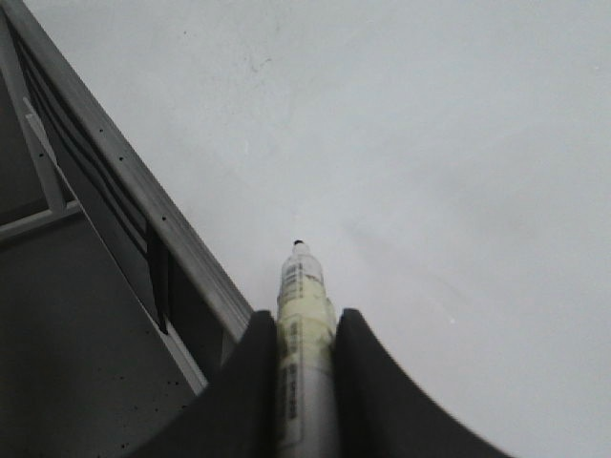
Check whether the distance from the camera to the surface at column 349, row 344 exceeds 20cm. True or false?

false

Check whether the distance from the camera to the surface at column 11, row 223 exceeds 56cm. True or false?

true

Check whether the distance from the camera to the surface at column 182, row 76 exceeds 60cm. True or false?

false

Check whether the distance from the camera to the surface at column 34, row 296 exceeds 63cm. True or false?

true

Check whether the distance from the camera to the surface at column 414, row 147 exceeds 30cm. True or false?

false

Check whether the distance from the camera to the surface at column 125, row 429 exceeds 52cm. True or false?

true

